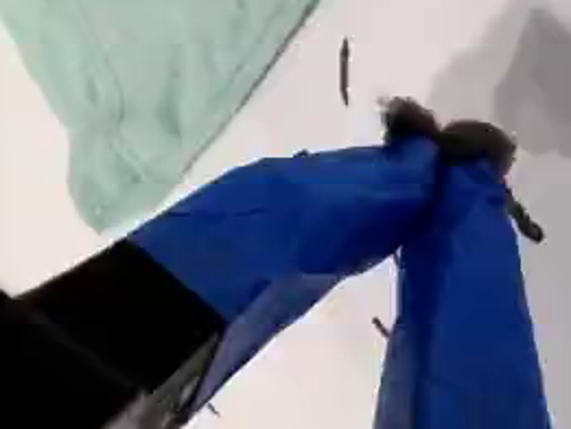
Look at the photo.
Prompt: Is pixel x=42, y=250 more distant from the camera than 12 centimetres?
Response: yes

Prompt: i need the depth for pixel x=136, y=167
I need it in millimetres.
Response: 248

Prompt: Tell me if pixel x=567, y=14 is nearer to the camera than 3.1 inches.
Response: no

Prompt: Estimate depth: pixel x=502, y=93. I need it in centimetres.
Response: 17.3

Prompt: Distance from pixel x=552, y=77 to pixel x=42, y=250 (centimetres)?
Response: 16.2

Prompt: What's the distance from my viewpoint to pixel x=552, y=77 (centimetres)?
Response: 16.6

